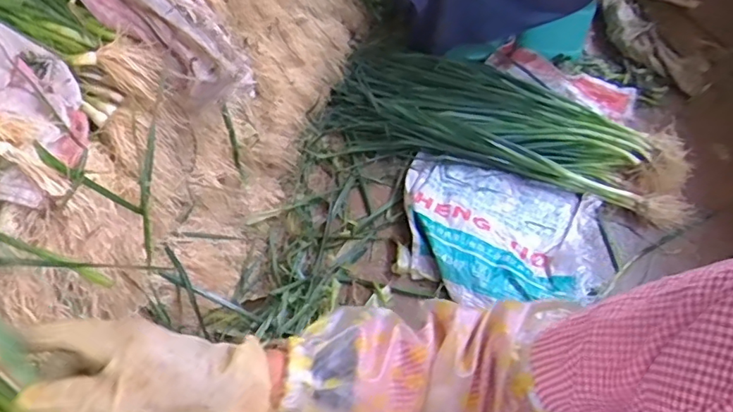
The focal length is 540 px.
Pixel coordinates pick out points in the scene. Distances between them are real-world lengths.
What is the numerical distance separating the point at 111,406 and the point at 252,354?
95 mm

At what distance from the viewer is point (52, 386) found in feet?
1.11

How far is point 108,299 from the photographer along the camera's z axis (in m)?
0.64

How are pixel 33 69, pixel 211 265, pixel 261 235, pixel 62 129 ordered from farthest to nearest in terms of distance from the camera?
1. pixel 261 235
2. pixel 211 265
3. pixel 33 69
4. pixel 62 129

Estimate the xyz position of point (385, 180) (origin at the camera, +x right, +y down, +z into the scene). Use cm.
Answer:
(4.3, -5.9, 124.9)

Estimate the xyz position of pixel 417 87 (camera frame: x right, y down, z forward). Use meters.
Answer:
(0.134, -0.311, 1.420)

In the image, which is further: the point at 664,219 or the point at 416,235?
the point at 664,219

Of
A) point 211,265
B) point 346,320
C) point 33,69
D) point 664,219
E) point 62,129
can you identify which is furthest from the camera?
point 664,219

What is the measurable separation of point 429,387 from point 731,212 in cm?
121.8

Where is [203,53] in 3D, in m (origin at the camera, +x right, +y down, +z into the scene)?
(-0.201, -0.187, 0.667)

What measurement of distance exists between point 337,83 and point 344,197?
11.53 inches

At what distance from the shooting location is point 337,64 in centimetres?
130.2

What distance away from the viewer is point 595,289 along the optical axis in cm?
111.6

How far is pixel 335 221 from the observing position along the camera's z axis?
115.9 centimetres

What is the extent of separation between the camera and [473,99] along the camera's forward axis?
1.35 meters

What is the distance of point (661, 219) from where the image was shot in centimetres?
126.4

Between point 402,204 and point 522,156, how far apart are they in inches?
12.76

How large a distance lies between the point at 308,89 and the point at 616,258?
77.2cm

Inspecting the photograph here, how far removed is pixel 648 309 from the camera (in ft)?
1.05

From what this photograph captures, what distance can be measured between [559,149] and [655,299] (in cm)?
102.4

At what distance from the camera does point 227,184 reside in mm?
1008

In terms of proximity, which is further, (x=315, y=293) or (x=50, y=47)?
(x=315, y=293)

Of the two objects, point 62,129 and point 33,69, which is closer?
point 62,129
